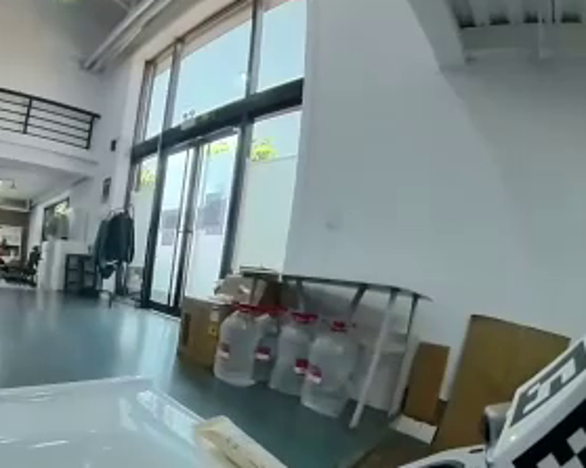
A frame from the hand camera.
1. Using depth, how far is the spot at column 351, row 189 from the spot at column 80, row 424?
2.50m
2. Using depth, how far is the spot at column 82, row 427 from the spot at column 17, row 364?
1.73m
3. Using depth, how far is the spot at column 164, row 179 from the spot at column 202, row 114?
1.08m
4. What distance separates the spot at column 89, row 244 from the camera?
4.90m
